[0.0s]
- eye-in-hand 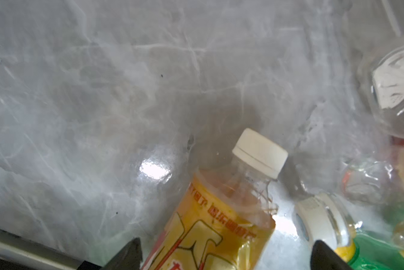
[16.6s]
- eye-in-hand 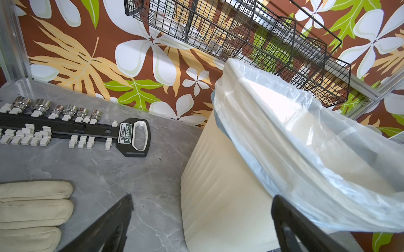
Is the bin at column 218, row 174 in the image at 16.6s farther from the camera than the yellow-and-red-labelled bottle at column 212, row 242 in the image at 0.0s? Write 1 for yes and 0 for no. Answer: 1
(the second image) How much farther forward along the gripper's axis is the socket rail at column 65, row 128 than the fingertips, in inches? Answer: 9.0 inches
